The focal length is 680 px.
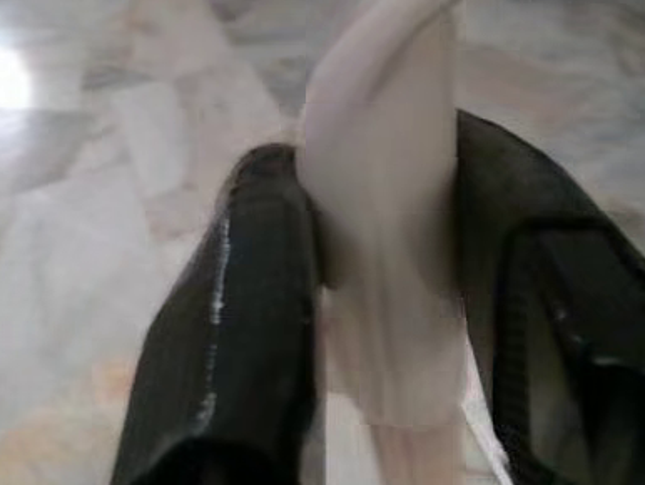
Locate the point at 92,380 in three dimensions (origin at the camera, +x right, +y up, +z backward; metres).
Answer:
(-0.302, -0.180, -0.905)

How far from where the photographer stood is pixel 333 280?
0.289ft

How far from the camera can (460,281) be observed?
89mm

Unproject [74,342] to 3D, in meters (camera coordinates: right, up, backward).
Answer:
(-0.341, -0.136, -0.942)

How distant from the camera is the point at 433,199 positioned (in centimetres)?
8.0

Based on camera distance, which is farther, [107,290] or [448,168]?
[107,290]

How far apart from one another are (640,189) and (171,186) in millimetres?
759

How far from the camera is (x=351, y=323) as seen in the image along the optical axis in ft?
0.308

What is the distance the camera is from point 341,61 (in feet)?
0.223

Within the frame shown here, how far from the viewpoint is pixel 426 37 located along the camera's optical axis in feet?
0.210

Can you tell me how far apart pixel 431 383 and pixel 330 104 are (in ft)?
0.168

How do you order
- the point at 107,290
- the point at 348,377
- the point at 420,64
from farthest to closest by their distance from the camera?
the point at 107,290 > the point at 348,377 > the point at 420,64

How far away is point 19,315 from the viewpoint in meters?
0.973

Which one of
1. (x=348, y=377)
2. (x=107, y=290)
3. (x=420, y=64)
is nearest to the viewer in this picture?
(x=420, y=64)

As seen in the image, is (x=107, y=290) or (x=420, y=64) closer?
(x=420, y=64)

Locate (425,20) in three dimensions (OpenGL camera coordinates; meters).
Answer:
(0.010, 0.021, -0.062)

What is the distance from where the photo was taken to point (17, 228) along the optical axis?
1084 mm

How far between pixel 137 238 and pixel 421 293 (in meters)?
1.016

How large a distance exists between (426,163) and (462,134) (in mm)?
11

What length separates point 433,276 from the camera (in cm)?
8.9

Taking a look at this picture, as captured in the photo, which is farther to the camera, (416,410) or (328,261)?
(416,410)
